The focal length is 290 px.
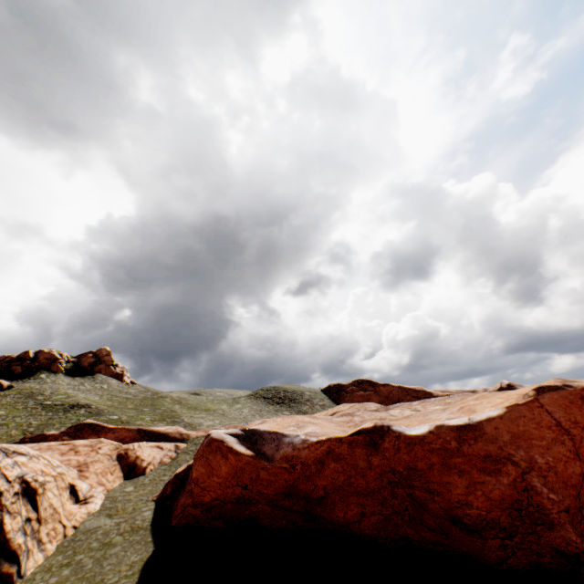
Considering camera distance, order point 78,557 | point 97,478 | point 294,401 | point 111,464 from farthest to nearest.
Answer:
point 294,401
point 111,464
point 97,478
point 78,557

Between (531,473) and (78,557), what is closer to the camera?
(531,473)

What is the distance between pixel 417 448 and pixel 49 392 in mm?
59788

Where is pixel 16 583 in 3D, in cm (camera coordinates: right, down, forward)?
(-1299, 1377, 1379)

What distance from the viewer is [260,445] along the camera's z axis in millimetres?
18688

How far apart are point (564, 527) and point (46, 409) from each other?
57306 mm

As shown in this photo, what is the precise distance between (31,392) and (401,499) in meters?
59.3

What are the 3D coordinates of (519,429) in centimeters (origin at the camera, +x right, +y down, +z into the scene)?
(1110, 670, 1424)

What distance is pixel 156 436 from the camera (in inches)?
1302

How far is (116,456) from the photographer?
2622 cm

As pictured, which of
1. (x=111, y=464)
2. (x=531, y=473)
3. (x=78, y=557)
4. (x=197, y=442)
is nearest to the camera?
(x=531, y=473)

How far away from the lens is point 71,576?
1433cm

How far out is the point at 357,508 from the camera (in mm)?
16594

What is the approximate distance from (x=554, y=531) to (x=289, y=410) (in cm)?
4397

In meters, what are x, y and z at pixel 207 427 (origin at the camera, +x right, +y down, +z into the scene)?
(-11.38, 18.27, 39.38)

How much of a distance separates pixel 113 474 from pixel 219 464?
1320 cm

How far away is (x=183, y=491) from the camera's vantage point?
66.9 feet

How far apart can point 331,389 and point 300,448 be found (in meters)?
50.5

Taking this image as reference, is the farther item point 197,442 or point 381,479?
point 197,442

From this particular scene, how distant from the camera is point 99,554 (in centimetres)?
1591

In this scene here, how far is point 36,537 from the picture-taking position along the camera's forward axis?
15766mm

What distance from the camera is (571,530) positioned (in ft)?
43.4

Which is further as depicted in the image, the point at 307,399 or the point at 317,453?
the point at 307,399
